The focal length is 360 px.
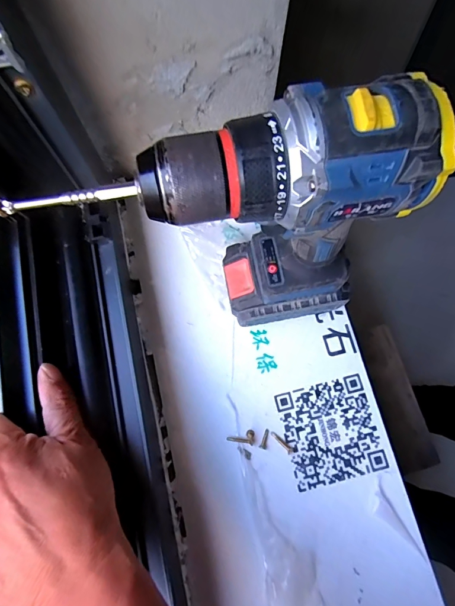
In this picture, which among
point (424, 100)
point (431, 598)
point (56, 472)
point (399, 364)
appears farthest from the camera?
point (399, 364)

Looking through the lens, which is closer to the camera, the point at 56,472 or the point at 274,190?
the point at 274,190

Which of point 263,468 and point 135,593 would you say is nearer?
point 135,593

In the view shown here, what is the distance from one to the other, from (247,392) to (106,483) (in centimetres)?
15.5

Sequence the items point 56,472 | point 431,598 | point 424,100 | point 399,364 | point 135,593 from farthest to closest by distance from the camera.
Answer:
point 399,364, point 431,598, point 56,472, point 135,593, point 424,100

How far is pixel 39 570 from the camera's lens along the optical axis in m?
0.21

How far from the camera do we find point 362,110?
0.14 m

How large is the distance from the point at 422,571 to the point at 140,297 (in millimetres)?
370

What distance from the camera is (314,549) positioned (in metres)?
0.33

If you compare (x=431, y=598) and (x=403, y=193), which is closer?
(x=403, y=193)

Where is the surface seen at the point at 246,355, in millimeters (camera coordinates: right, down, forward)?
(20, 55, 371)

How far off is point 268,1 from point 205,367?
0.31 m

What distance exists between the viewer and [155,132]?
367 mm

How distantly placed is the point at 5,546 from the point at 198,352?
21.2 centimetres

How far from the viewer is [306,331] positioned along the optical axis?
1.230 feet

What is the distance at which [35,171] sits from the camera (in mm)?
286

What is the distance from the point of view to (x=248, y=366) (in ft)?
1.21

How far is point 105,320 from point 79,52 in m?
0.21

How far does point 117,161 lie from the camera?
392 millimetres

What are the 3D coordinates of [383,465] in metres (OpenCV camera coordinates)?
(0.149, 0.156, 0.341)

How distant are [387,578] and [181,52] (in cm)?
48.6

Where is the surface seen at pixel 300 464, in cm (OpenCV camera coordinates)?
(7.0, 15.5, 34.3)

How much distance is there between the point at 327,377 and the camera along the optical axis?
0.36 meters
